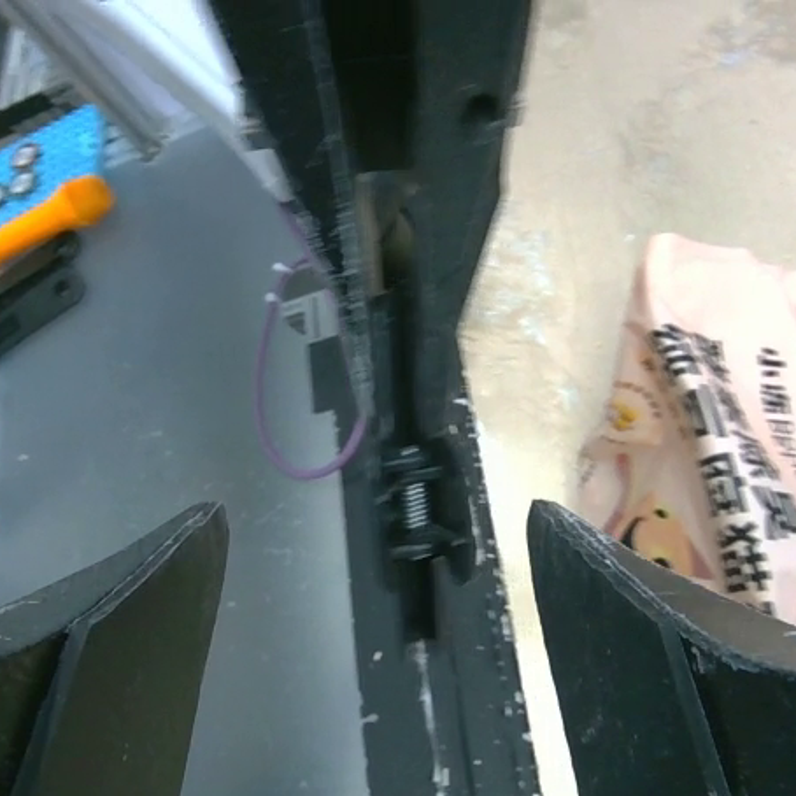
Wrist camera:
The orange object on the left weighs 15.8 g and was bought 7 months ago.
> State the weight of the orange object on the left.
The orange object on the left weighs 15.8 g.
> How far should you strafe to line up with the bag seen at (744, 439)?
6.1 inches right or so.
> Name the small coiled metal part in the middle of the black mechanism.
A spring or screw thread
> What forward distance along the approach axis separates the fingertips from the bag seen at (744, 439)?
4.0 inches along the approach axis.
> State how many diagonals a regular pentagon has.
A regular pentagon has five diagonals.
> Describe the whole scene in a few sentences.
A black gripper reaches over the edge of a grey surface, with its two dark jaws visible at the bottom corners. On the left are an orange object, a blue item and a thin purple loop, while a pale pink package printed with dark characters lies on the worn beige floor to the right. The picture is slightly blurry.
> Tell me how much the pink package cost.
Can't tell from the photo.
